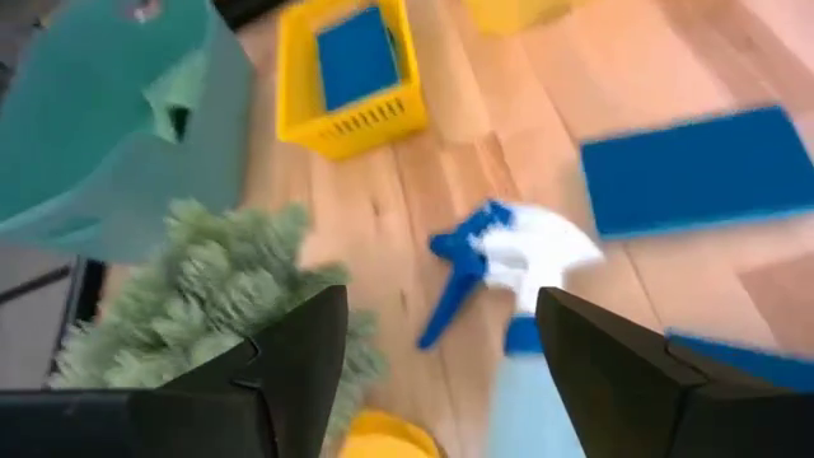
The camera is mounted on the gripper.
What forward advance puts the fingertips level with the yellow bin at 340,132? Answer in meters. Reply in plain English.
The forward distance from the fingertips along the gripper's pointing direction to the yellow bin at 340,132 is 0.223 m.

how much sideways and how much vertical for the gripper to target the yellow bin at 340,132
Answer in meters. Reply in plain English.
The gripper is lined up with the yellow bin at 340,132 once it moves 0.064 m to the left and 0.020 m up.

